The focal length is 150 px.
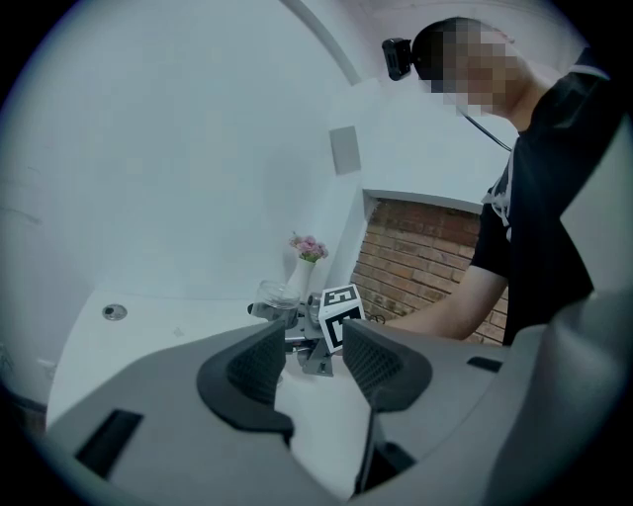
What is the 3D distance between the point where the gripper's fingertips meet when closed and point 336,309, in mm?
94

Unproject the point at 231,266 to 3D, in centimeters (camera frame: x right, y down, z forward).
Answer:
(-31.3, 5.2, 50.7)

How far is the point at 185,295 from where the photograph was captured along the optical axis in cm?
40.0

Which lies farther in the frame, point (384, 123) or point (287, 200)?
point (384, 123)

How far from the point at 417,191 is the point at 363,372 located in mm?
713

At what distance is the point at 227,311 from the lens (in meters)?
0.451

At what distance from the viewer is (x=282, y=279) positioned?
68.2cm

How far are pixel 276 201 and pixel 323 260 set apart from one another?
0.343 metres

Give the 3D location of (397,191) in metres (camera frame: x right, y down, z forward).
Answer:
(0.366, -0.279, 0.605)

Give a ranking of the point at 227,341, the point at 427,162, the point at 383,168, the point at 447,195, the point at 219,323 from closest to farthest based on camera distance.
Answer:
the point at 227,341
the point at 219,323
the point at 447,195
the point at 427,162
the point at 383,168

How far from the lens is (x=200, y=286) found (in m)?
0.435

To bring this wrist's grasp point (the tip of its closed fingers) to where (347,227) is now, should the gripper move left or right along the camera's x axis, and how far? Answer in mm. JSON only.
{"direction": "right", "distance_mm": 140}

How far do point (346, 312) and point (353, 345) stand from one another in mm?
116

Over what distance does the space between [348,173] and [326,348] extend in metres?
0.765

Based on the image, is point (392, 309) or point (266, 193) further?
point (392, 309)

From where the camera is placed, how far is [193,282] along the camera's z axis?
41.4 cm

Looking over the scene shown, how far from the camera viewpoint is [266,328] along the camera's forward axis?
3.27 inches

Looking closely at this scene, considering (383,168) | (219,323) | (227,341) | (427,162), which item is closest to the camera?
(227,341)

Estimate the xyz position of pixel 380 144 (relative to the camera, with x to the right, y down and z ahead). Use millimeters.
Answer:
(345, -586, 672)

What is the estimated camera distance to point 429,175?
20.47 inches

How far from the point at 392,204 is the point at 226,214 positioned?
2.595ft

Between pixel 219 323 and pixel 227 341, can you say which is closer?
pixel 227 341

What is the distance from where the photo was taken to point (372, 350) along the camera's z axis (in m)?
0.067

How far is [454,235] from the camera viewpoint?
1.779 ft

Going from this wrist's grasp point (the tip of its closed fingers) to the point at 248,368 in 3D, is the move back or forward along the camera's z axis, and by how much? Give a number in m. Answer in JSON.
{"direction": "back", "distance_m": 0.052}

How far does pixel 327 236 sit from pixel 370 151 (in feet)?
1.625

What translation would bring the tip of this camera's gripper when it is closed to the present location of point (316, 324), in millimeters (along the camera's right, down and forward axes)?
(-8, 56, 102)
